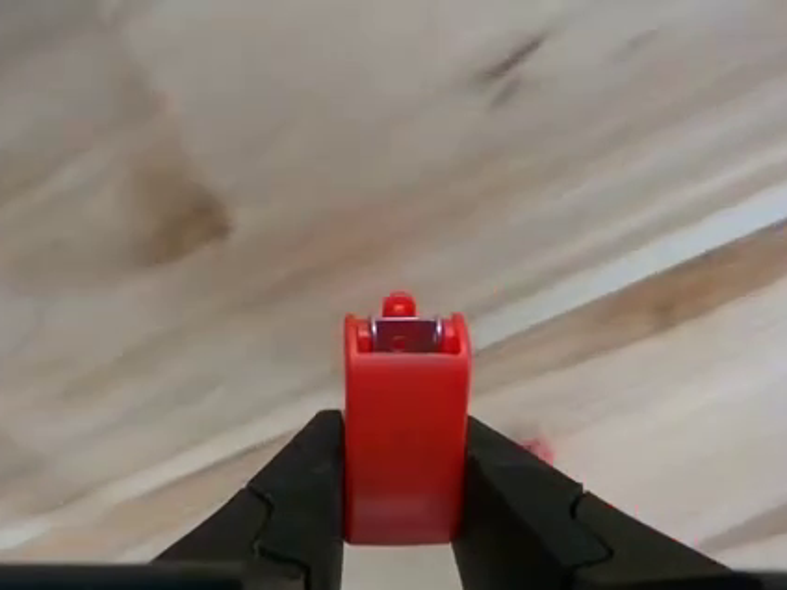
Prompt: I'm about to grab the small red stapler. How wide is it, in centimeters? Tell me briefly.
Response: Looks like 1.7 cm.

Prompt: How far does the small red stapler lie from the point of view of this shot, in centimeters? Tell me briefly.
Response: Its depth is about 8.1 cm.

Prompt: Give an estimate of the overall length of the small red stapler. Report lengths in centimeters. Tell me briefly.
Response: I'd put the small red stapler at 3.7 cm.

